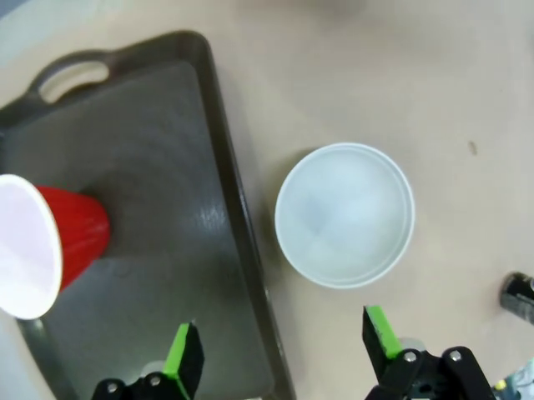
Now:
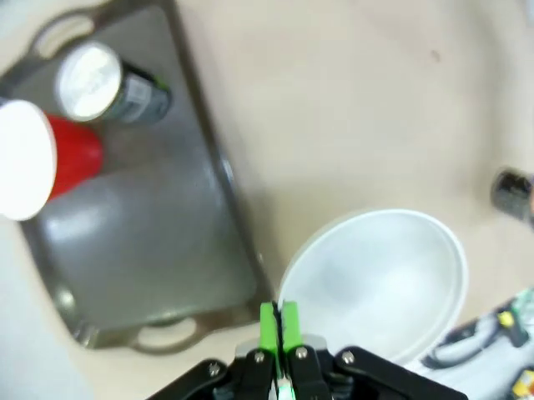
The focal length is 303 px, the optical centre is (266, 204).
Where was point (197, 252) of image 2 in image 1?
[215, 347]
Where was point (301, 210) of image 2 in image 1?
[331, 311]
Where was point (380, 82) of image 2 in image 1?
[423, 178]
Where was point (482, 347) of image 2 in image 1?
out of view
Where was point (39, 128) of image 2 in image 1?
[43, 218]
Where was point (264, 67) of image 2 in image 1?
[308, 155]
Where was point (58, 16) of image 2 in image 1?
[68, 55]
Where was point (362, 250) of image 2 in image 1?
hidden
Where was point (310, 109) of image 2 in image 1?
[352, 207]
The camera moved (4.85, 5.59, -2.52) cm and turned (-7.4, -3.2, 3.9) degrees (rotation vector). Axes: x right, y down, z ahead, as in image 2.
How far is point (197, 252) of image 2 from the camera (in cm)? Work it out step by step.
In image 1: (215, 347)
Lens distortion: too large to triangulate
Depth by eye ≈ 31.6 cm
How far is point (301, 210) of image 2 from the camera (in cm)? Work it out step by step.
In image 1: (331, 311)
Lens distortion: too large to triangulate
Depth by eye ≈ 30.7 cm
